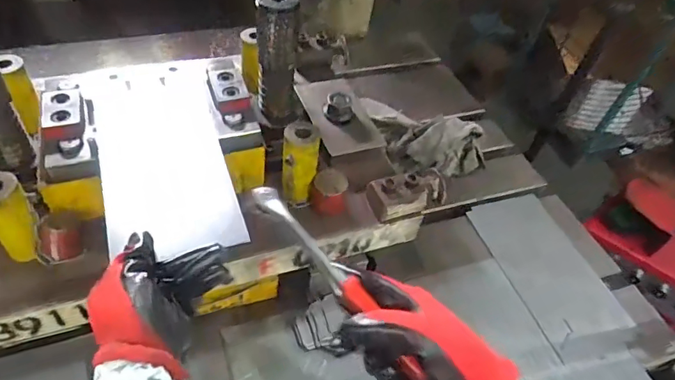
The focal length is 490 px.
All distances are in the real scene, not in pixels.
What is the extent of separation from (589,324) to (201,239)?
1.836ft

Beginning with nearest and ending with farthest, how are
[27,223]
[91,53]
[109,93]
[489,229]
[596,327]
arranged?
[27,223], [109,93], [596,327], [489,229], [91,53]

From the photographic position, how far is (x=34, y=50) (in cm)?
127.5

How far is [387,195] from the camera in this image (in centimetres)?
57.5

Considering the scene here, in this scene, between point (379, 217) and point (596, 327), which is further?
point (596, 327)

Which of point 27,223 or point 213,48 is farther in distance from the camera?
point 213,48

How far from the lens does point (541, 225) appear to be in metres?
0.790

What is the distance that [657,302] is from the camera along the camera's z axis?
1173 mm

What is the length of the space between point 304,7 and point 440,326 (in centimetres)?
81.5

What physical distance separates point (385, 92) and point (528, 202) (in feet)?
1.457

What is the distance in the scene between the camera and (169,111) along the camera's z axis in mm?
556

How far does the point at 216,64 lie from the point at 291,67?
0.110 metres

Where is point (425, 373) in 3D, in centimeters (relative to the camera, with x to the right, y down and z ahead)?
(6.2, 12.9, 34.7)

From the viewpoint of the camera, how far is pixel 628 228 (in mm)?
1217

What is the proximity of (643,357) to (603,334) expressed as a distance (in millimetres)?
76

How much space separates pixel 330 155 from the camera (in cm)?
63.1

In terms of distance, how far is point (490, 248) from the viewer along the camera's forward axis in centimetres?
76.2

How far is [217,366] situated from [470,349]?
32.7cm

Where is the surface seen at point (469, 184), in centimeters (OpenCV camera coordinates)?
(23.2, -1.0, 87.1)

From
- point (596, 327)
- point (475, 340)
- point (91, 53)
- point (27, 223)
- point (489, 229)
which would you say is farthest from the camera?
point (91, 53)

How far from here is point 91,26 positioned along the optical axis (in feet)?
6.976

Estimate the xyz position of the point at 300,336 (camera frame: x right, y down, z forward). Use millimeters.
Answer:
(-46, 182, 603)

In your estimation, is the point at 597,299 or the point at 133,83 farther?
the point at 597,299
